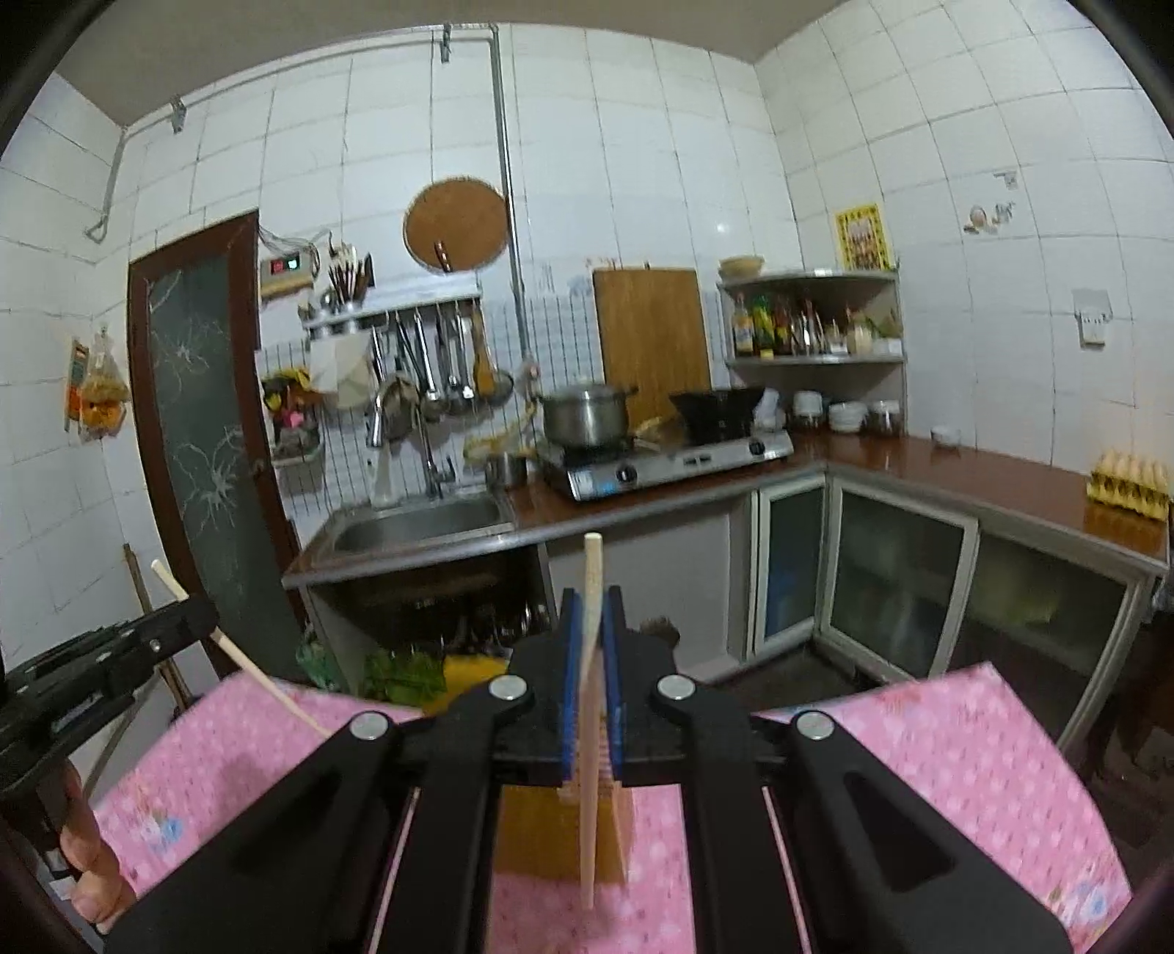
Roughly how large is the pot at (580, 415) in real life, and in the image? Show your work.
Actual size ≈ 23.7 cm
Edge pixels: (544, 416), (627, 416)
Size in pixels = 627 − 544 = 83 px
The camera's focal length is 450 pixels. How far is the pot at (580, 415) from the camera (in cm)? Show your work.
Depth = focal length × actual size / size in pixels = 450 × 23.7 / 83 = 128.5 cm
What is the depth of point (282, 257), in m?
1.13
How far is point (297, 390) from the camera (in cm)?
121.6
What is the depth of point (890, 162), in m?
1.14
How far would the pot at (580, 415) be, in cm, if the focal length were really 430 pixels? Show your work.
Depth = focal length × actual size / size in pixels = 430 × 23.7 / 83 = 122.8 cm
